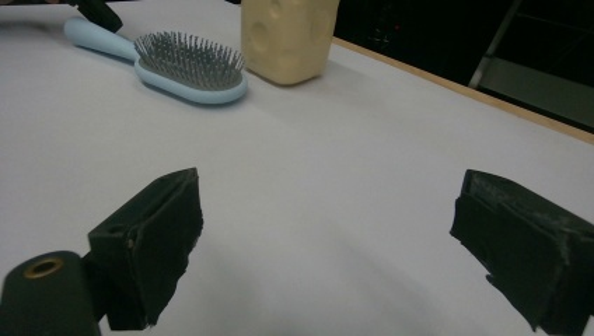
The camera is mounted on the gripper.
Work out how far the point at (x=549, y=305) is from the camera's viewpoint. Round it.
~0.06 m.
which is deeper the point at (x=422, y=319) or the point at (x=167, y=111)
The point at (x=167, y=111).
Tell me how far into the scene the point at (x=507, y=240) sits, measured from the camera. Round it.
~0.07 m.
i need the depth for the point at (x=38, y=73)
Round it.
~0.29 m.
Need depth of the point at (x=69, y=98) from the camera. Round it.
~0.27 m.
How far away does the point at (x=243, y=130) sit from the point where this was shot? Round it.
~0.26 m.
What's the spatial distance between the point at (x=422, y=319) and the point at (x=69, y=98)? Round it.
~0.32 m.
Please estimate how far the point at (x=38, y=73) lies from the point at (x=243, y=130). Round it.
~0.22 m.
